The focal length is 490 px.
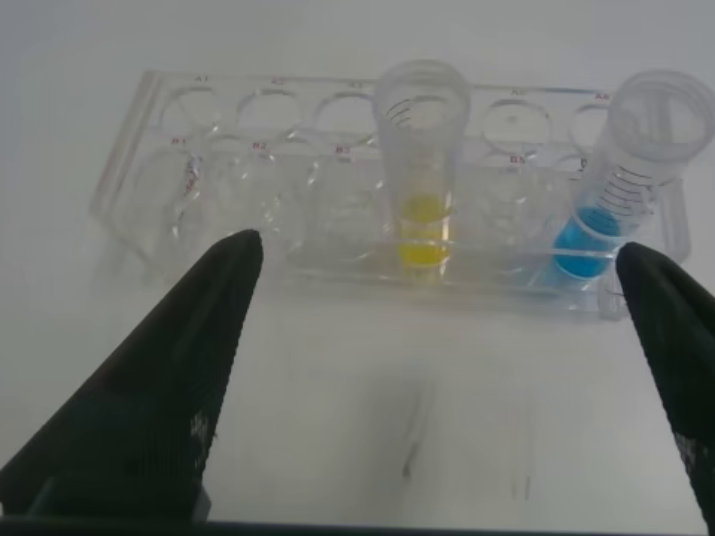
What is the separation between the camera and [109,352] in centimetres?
26.5

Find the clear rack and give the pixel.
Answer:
[225,164]

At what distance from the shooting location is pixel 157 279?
0.280 metres

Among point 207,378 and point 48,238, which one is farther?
point 48,238

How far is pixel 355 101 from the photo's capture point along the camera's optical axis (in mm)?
315

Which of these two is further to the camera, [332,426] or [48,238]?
[48,238]

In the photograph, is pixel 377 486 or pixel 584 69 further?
pixel 584 69

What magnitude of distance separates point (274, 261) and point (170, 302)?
0.578 feet

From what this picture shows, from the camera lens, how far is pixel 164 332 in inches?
3.48

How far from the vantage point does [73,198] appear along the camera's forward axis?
313 mm

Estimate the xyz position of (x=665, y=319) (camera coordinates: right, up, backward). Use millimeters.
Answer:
(61, -10, -91)

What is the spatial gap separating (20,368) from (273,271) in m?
0.141

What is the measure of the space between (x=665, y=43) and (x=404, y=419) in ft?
0.971

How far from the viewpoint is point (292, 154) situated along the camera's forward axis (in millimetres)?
290

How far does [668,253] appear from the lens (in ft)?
0.796

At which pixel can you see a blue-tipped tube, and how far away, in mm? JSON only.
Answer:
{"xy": [641, 164], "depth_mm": 144}

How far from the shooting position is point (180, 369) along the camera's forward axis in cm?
8.3

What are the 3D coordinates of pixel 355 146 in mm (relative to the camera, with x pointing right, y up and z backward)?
(-1, 72, -288)

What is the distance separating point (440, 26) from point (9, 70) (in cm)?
31.3
